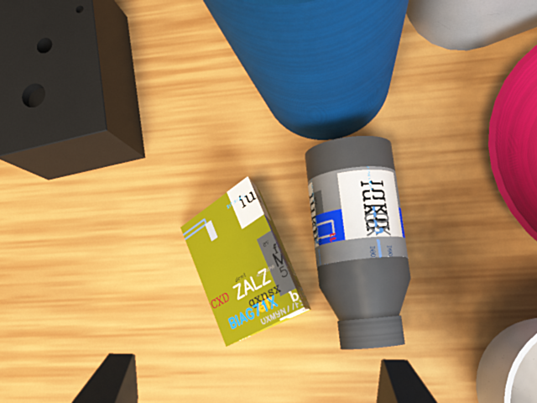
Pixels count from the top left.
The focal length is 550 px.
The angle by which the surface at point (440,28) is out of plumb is 0 degrees.
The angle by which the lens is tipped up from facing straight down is 15 degrees.
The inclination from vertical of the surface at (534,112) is 56 degrees.
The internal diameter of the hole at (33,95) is 0.013 m.
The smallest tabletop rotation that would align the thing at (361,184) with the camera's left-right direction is 85 degrees.
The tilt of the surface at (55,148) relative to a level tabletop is 90 degrees.
